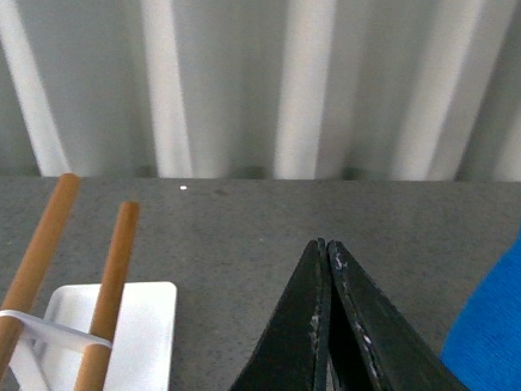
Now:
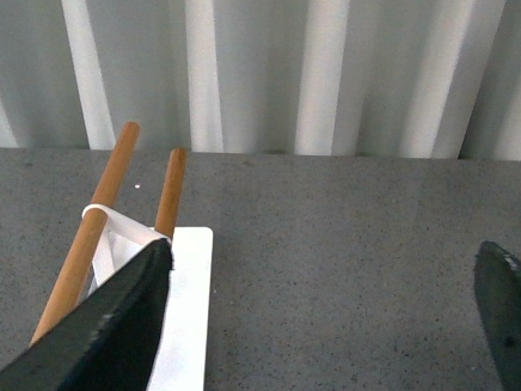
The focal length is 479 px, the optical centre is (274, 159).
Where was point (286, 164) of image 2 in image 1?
[263, 192]
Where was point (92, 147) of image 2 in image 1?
[43, 173]
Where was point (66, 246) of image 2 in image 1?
hidden
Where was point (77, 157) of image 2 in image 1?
[24, 187]
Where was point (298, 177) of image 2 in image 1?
[277, 208]
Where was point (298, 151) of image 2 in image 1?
[277, 173]
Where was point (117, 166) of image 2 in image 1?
[44, 244]
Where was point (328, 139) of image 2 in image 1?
[311, 160]
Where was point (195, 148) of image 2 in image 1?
[160, 173]
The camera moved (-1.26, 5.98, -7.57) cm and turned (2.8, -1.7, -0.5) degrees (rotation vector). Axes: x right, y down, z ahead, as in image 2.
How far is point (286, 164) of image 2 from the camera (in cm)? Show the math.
Match in image 1: (263, 192)
Lens distortion: small
With the camera's turn undone = (263, 192) rotated by (-2.8, 1.7, 0.5) degrees = (277, 216)
Parallax in y = 216 - 164 = 52 px
Pixels from centre = 216 - 159 = 57 px
Depth = (focal length * move down - pixels from centre * move ahead) / parallax = (479 * 5.98 - 57 * (-7.57)) / 52 = (2864.42 - (-431.49)) / 52 = 3295.91 / 52 = 63.4 cm
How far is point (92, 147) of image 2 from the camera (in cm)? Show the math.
Match in image 1: (43, 173)
Lens distortion: small
With the camera's turn undone = (43, 173) rotated by (-2.8, 1.7, 0.5) degrees = (60, 194)
Parallax in y = 194 - 147 = 47 px
Pixels from centre = 194 - 159 = 35 px
Depth = (focal length * move down - pixels from centre * move ahead) / parallax = (479 * 5.98 - 35 * (-7.57)) / 47 = (2864.42 - (-264.95)) / 47 = 3129.37 / 47 = 66.6 cm
